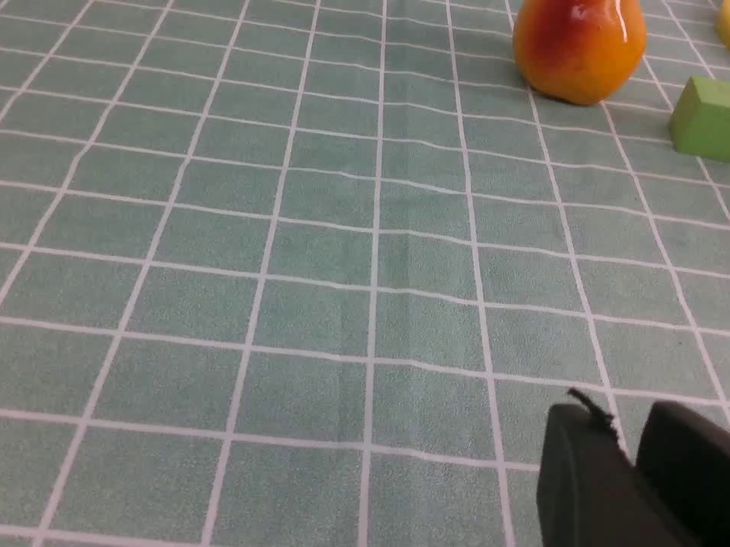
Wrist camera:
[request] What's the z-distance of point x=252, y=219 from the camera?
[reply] 312 mm
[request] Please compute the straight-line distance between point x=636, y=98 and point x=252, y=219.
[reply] 280 mm
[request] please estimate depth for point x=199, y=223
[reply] 304 mm
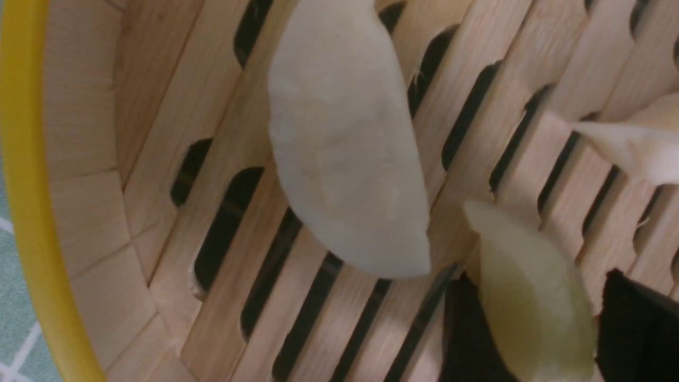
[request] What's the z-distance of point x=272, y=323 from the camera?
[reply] 126 mm
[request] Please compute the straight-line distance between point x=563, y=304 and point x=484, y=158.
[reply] 40 mm
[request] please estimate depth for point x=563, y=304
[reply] 107 mm
